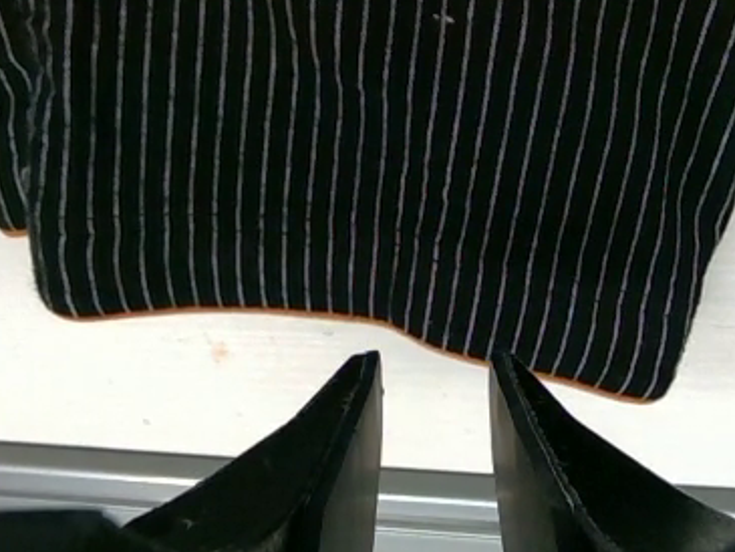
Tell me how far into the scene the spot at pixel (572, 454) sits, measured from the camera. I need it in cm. About 9.4 cm.
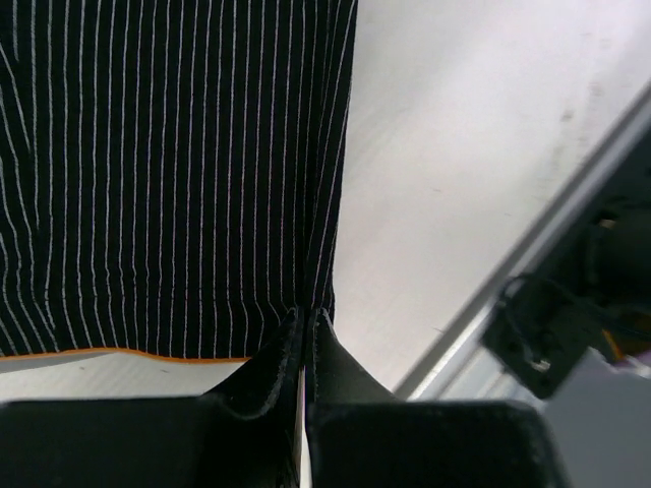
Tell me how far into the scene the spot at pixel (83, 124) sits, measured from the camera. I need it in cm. About 15.4 cm.
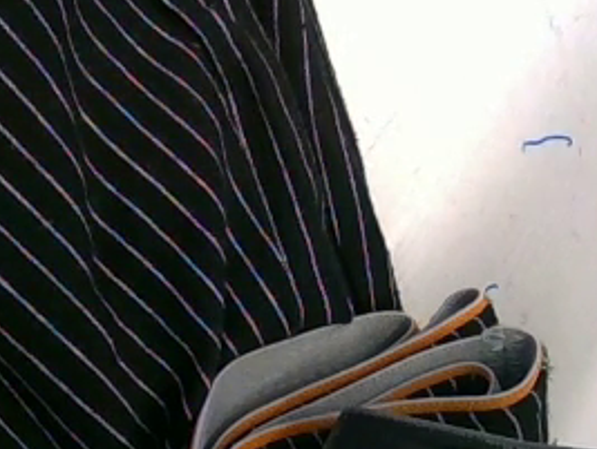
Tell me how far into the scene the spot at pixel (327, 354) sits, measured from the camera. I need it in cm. About 16.6 cm.
